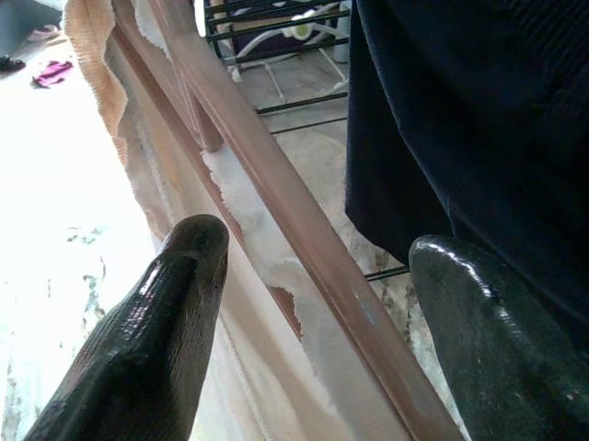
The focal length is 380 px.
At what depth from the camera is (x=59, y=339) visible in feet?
2.767

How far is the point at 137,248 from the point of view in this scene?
992 mm

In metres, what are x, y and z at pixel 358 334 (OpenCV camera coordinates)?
(0.016, 0.030, 0.097)

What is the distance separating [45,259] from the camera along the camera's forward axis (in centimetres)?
100.0

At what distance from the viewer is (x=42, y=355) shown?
822 millimetres

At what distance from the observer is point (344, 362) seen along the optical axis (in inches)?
4.08

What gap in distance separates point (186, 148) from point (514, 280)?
12.5cm

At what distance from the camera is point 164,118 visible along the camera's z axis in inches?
6.16

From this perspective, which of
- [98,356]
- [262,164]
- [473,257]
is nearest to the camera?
[98,356]

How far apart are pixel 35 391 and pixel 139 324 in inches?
37.06

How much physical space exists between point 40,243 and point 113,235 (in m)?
0.208

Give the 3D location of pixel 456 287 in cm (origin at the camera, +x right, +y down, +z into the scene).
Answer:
(3.4, 1.4, 8.0)

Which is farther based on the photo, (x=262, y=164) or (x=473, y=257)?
(x=262, y=164)

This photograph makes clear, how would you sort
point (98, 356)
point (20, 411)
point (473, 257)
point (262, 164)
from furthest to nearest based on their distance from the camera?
point (20, 411), point (262, 164), point (473, 257), point (98, 356)

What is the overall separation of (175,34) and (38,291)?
103.7cm

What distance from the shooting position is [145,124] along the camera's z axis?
0.166 meters

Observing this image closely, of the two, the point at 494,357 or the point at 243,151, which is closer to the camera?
the point at 494,357

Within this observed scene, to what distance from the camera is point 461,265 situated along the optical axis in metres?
0.078

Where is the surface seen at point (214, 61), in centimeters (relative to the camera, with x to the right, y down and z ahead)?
(-2.9, -5.5, 12.9)

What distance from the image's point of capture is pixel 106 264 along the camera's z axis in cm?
97.0

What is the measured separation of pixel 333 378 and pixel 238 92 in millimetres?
94

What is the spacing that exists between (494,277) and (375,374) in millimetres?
41

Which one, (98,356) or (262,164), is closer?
(98,356)
